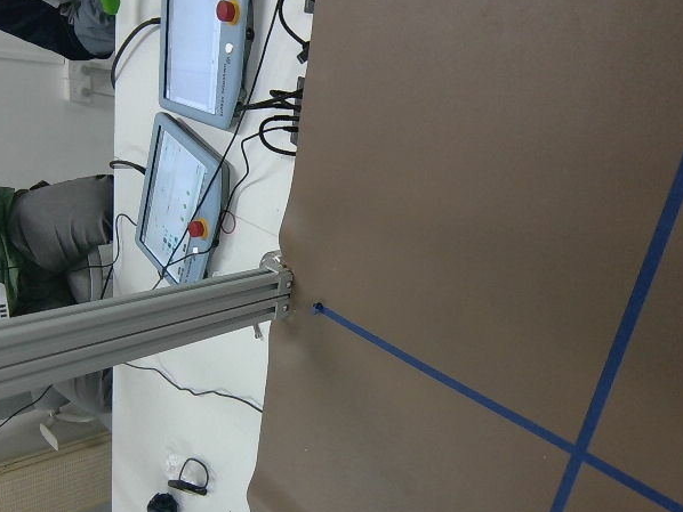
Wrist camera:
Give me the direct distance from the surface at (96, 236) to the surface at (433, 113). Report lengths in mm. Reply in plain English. Between the surface at (96, 236) and the surface at (433, 113), the distance is 1048 millimeters.
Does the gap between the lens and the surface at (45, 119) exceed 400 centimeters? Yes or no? no
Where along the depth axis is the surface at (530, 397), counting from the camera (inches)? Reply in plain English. In camera coordinates, the surface at (530, 397) has a depth of 18.7 inches.
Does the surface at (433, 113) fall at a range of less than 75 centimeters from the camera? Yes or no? yes
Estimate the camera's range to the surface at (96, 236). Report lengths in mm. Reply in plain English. Relative to the camera, the surface at (96, 236) sits at a depth of 1294 millimeters.
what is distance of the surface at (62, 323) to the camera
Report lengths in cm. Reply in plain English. The camera sees the surface at (62, 323) at a depth of 47.6 centimeters.
